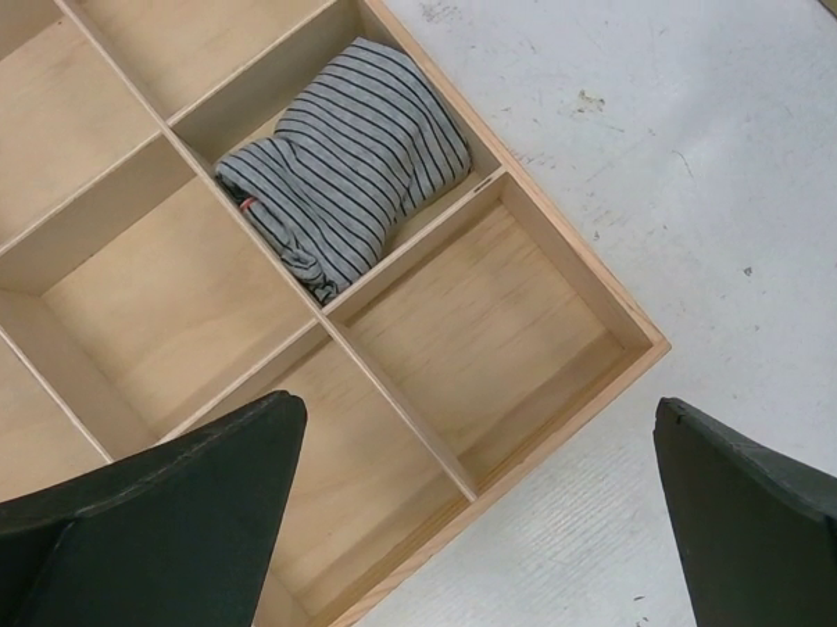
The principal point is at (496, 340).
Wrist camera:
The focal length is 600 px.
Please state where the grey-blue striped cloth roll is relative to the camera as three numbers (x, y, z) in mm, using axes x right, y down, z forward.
[-60, -85, 271]
